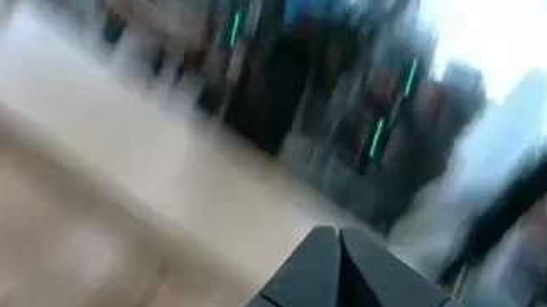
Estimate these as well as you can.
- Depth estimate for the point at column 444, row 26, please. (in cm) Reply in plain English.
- From the viewpoint of this photo, the point at column 444, row 26 is 253.2 centimeters away.
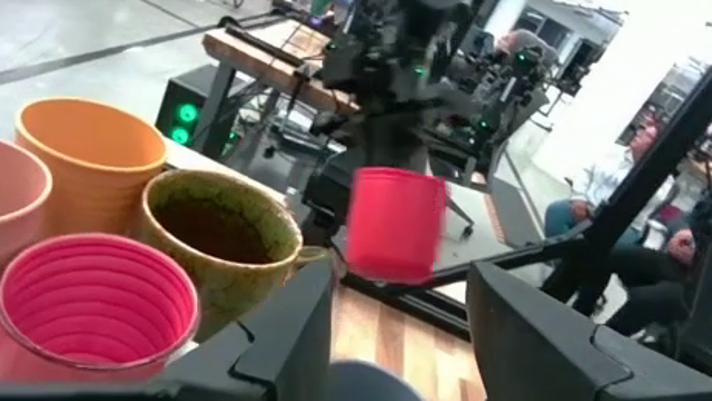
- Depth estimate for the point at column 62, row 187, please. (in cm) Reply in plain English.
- From the viewpoint of this photo, the point at column 62, row 187 is 27.7 centimeters away.
